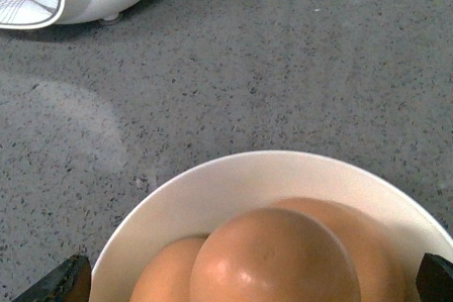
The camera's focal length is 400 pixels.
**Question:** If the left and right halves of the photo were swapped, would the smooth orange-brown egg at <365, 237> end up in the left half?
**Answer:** yes

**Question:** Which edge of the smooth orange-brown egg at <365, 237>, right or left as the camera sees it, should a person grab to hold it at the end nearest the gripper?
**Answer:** left

